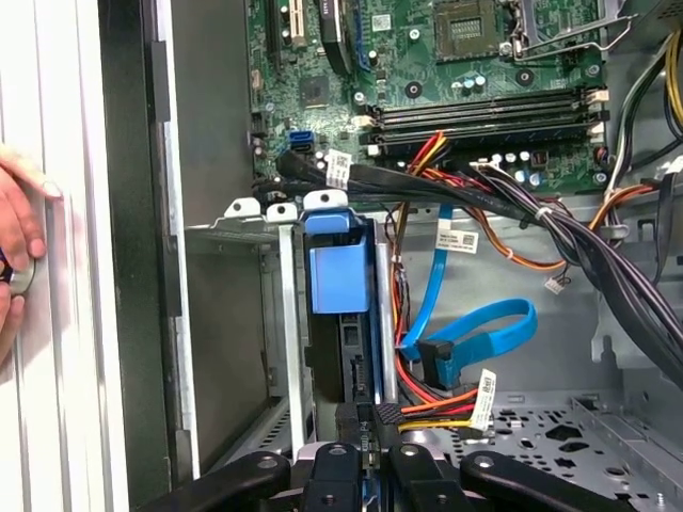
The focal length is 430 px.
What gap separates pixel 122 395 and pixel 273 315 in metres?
0.169

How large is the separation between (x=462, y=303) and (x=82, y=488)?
35.5cm

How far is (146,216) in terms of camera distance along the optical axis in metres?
0.159

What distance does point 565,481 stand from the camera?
0.100 meters

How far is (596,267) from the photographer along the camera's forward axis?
0.682 ft

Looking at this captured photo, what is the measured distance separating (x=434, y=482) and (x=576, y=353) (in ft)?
0.829

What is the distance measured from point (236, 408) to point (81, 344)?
196 millimetres

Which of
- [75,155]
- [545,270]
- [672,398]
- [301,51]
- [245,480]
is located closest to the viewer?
[245,480]

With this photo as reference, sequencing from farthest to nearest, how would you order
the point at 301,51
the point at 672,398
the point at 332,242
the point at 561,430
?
1. the point at 301,51
2. the point at 561,430
3. the point at 672,398
4. the point at 332,242

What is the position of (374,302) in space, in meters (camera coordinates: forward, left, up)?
(0.174, -0.014, -0.017)

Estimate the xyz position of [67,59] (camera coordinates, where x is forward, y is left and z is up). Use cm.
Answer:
(35.9, 23.3, 17.3)

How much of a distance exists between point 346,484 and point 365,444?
0.134 ft

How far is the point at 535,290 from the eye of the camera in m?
0.302

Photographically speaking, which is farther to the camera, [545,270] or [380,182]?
[545,270]

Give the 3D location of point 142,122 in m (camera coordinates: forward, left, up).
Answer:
(0.159, 0.074, 0.053)

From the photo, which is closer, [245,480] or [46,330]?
[245,480]

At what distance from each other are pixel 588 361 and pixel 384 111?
0.227m

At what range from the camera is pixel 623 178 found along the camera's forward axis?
280mm

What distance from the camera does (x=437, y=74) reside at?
29.5cm

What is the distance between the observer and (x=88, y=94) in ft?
1.170

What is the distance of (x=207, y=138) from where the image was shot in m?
0.229

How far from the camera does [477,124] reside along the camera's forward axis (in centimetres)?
28.7

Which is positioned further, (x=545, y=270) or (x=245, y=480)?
(x=545, y=270)
